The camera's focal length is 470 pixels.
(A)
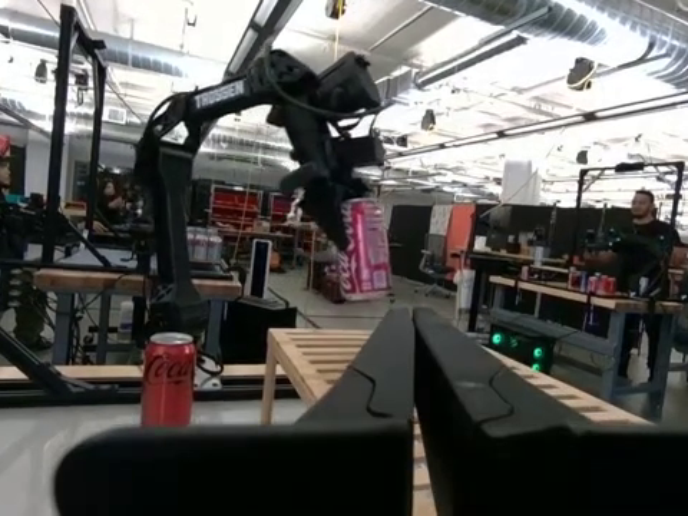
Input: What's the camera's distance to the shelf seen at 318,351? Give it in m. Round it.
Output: 0.5
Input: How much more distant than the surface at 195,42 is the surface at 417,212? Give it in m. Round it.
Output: 1.2
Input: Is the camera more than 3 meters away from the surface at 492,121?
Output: Yep.
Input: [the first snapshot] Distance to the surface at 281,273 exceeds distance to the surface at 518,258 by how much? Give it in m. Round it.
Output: 1.5
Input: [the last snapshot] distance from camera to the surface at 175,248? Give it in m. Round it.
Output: 0.7
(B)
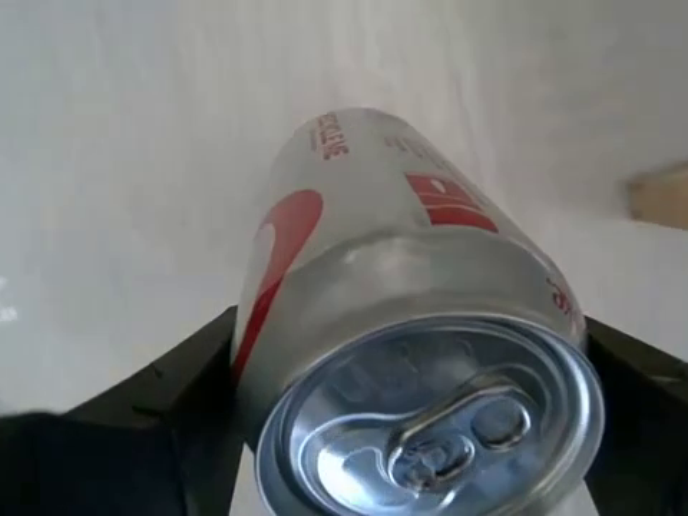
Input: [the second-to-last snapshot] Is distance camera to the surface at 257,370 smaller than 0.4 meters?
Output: Nope.
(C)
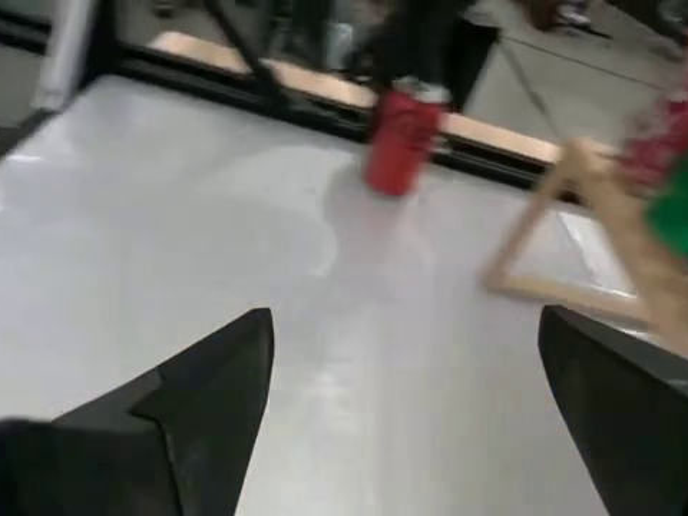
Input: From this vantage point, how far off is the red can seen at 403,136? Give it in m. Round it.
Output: 0.5
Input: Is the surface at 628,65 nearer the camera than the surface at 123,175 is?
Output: Nope.
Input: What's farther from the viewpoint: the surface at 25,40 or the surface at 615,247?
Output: surface at 25,40
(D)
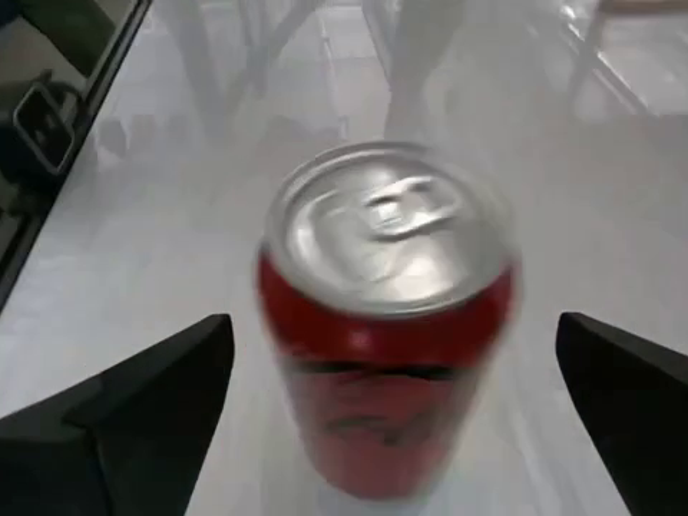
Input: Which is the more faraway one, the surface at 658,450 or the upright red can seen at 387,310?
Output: upright red can seen at 387,310
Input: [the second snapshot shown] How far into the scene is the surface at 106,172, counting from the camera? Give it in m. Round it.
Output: 0.2
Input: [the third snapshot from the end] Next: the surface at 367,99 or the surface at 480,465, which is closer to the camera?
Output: surface at 480,465
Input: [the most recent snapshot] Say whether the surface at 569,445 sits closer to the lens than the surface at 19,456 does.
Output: Nope.
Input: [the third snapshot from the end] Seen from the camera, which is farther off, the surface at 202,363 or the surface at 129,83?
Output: surface at 129,83
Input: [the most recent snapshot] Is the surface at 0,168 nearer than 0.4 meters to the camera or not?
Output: Yep.
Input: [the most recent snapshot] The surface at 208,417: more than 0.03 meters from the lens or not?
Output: Yep.
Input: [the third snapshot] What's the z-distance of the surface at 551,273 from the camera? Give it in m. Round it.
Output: 0.5
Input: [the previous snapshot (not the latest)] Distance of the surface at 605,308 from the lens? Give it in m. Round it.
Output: 0.5
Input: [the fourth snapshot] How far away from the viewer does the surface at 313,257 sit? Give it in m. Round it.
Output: 0.1
